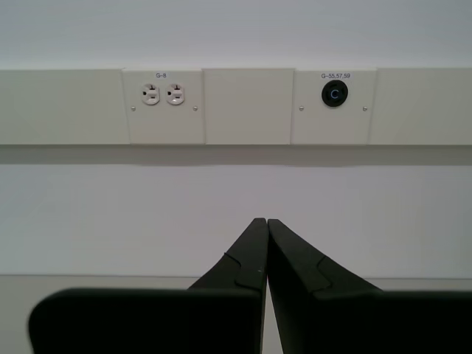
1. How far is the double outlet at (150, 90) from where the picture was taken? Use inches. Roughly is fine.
15 in.
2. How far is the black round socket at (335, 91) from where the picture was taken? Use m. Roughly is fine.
0.38 m.
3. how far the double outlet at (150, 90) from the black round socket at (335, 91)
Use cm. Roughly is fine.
25 cm.
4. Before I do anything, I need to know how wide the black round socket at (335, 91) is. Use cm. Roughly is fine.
3 cm.
